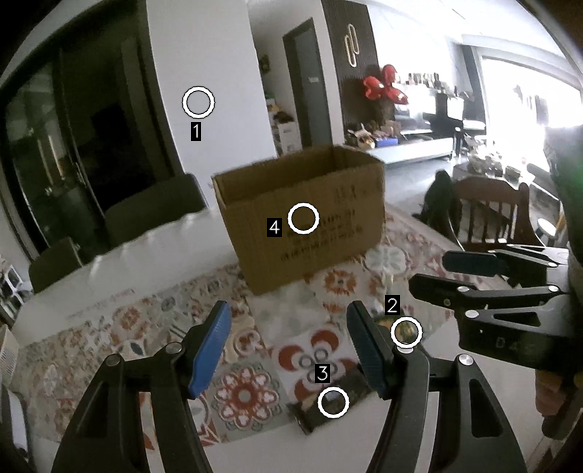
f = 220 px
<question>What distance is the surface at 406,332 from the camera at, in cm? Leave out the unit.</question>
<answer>22.5</answer>
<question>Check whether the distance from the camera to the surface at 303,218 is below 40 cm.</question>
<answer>yes</answer>
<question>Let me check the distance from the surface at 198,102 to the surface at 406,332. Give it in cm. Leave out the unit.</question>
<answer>137.8</answer>
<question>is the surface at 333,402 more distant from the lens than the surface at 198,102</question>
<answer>no</answer>
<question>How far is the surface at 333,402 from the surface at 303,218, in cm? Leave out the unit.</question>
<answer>21.5</answer>
